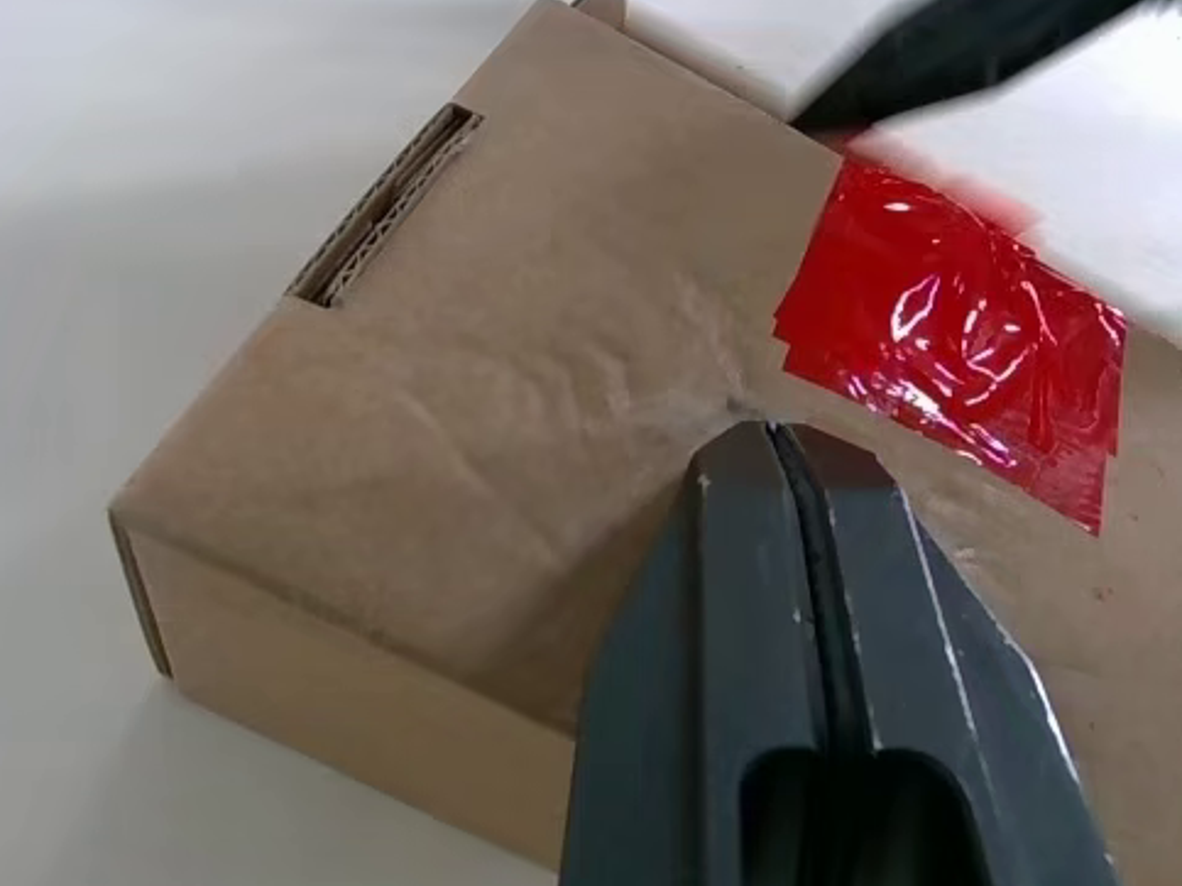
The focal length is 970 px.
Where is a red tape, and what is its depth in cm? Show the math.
Position in the image: (916, 314)
Opposite edges: (808, 252), (1117, 415)
Size in the image = sqrt((1117 - 808)**2 + (415 - 252)**2) = 349 px
Actual size ~ 4.7 cm
Distance from the camera = focal length * actual size / size in the image = 970 * 4.7 / 349 = 13.1 cm
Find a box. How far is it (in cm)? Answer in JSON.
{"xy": [382, 537], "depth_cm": 8.9}
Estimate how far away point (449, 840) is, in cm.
12.5
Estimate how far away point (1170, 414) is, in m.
0.132
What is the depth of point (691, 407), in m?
0.107
